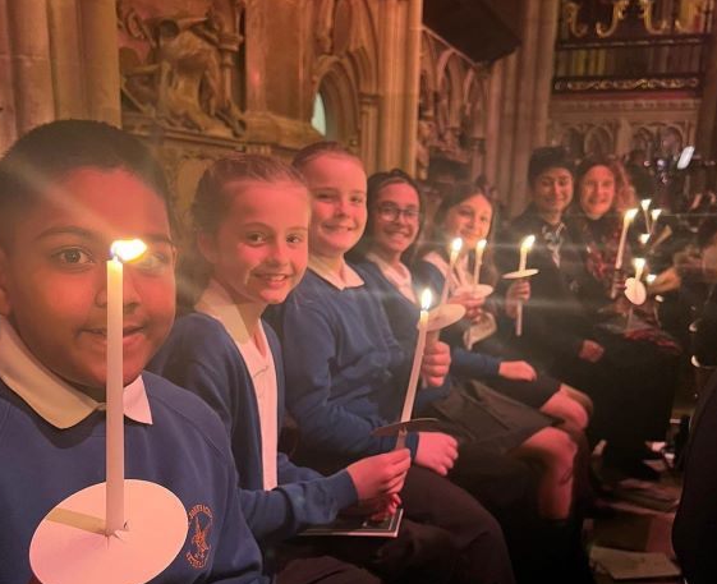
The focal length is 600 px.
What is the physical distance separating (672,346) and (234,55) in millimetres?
3131

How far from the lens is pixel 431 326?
158cm

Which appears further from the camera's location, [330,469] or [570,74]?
[570,74]

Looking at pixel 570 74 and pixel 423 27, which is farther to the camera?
pixel 570 74

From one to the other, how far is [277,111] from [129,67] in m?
1.44

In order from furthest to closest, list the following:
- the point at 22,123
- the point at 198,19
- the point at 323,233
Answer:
the point at 198,19 → the point at 22,123 → the point at 323,233

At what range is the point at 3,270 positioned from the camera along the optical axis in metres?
0.80

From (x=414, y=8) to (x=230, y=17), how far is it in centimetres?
224

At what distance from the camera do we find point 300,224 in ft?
4.03

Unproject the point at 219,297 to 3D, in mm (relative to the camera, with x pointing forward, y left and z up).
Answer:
(1189, 277, -10)

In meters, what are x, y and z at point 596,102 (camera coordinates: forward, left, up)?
(12.41, -4.96, 3.95)

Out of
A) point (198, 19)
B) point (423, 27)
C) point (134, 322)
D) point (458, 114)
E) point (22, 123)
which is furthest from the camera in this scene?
point (458, 114)

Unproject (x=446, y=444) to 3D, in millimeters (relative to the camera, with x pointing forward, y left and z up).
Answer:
(1695, -250, -431)

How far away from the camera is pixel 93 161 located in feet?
2.76

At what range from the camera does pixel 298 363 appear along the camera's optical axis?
1413 mm

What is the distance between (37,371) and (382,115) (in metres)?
5.04

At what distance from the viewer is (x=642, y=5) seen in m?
12.7

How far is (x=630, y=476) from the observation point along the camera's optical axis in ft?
11.8

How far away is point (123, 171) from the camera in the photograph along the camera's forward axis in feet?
2.82

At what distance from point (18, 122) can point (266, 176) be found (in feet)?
4.38

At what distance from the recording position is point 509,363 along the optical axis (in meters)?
2.37

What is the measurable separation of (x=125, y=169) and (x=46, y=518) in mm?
471

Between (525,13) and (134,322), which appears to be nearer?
(134,322)
